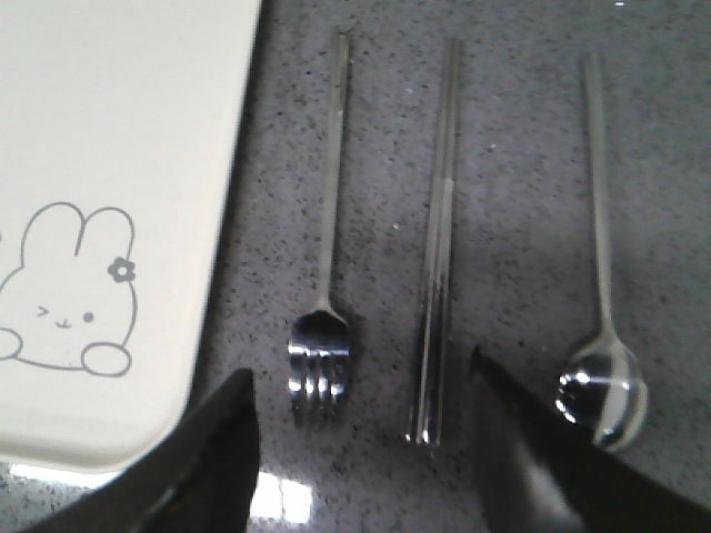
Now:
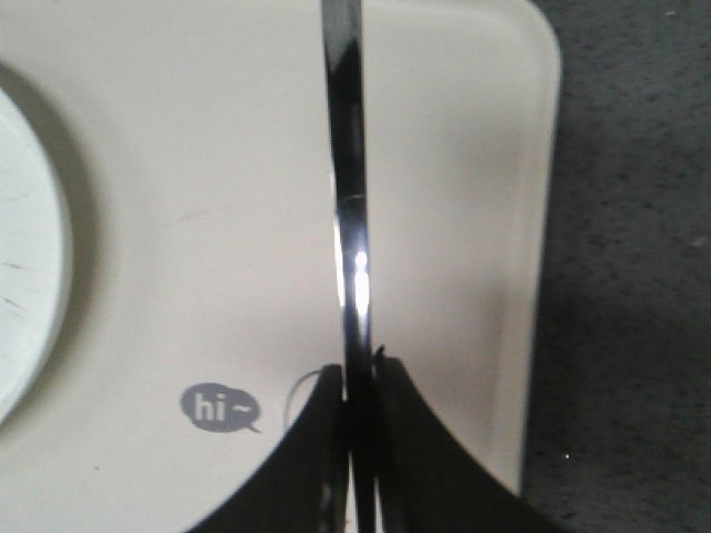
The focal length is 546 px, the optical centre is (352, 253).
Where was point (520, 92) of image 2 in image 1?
out of view
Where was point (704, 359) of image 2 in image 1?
[380, 185]
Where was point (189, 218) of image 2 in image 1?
out of view
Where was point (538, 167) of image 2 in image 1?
[249, 36]
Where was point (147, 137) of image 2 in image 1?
out of view
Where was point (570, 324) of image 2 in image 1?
[278, 161]
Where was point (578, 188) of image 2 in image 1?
[288, 60]
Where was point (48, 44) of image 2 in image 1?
out of view
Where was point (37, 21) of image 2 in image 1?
out of view
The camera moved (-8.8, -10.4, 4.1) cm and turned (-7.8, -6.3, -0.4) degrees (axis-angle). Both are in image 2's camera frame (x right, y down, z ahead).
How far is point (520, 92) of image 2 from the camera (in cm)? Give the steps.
Match in image 1: out of view, so can't triangulate
Estimated depth ≈ 21.4 cm
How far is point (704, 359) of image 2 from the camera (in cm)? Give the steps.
Match in image 1: (380, 185)
Lens distortion: small
With the camera's turn undone = (380, 185) rotated by (7.8, 6.3, 0.4) degrees = (443, 107)
Disparity in x = 443 - 704 = -261 px
Pixels from centre = 443 - 352 = 91 px
Depth = (focal length · move right - pixels from centre · move ahead) / disparity = (546 · (-8.8) - 91 · 4.1) / (-261) = (-4804.8 - 373.1) / (-261) = -5177.9 / (-261) = 19.8 cm
